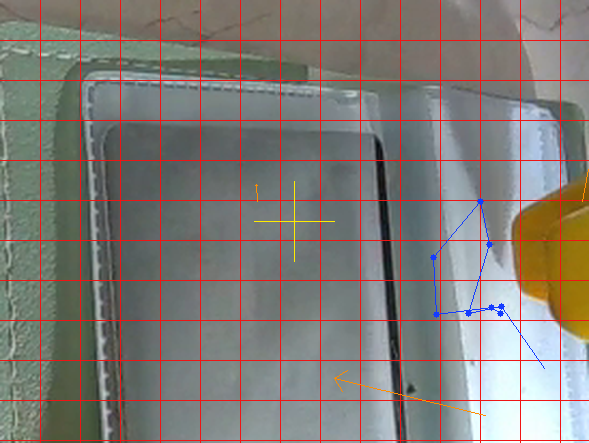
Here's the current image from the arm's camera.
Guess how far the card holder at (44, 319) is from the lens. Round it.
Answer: ~9 cm
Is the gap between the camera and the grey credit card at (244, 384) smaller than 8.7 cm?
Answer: no
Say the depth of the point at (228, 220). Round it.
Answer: ~11 cm
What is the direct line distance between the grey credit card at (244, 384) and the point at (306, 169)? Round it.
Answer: ~3 cm
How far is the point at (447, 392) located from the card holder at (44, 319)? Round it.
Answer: ~8 cm
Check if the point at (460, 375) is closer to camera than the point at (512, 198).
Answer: yes
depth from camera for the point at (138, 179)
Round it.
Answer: ~10 cm
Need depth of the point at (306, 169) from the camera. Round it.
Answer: ~12 cm
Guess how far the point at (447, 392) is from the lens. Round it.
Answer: ~15 cm
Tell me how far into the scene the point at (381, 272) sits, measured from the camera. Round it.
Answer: ~14 cm
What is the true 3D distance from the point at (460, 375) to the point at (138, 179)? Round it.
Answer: ~8 cm
